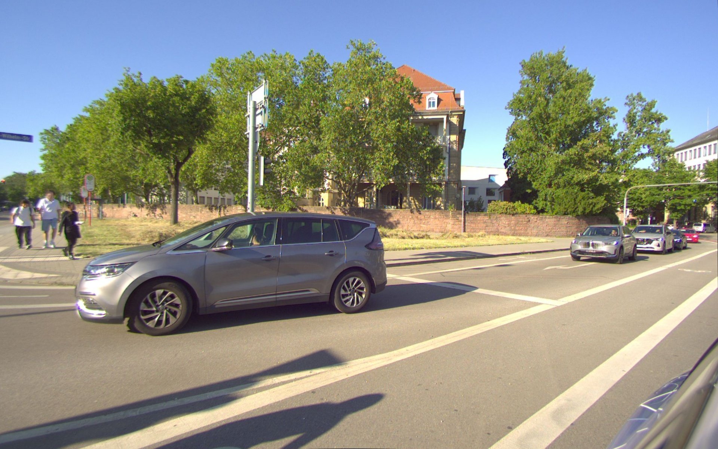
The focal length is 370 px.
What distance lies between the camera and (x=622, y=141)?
40347 mm

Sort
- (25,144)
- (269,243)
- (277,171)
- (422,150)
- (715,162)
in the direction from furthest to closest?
(715,162)
(277,171)
(422,150)
(25,144)
(269,243)

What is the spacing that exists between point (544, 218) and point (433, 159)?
12879 mm

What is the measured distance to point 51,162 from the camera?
5229 centimetres

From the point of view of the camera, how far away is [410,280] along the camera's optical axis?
9.65 m

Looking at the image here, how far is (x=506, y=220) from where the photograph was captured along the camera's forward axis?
3743 cm

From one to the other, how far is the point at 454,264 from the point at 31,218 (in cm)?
1474

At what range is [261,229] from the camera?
710 cm

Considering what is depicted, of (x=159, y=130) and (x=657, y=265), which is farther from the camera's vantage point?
(x=159, y=130)

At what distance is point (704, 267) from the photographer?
13.4 meters

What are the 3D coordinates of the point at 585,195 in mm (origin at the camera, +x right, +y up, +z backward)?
(24014, 2521, -38621)

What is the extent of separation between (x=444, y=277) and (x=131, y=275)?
7837mm

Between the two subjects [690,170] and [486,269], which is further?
[690,170]

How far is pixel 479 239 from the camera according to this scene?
83.9 ft

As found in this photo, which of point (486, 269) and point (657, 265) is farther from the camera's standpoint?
point (657, 265)

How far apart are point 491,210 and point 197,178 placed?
106ft

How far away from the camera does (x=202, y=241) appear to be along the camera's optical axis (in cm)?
539

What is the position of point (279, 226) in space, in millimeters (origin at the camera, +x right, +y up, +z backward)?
(-1195, -95, -5897)

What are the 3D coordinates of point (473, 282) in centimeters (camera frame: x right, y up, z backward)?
(307, -153, -953)

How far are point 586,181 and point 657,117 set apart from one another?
410 inches

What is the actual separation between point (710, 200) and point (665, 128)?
155 feet

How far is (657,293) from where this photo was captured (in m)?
8.08

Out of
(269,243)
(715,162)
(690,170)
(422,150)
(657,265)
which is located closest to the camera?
(269,243)
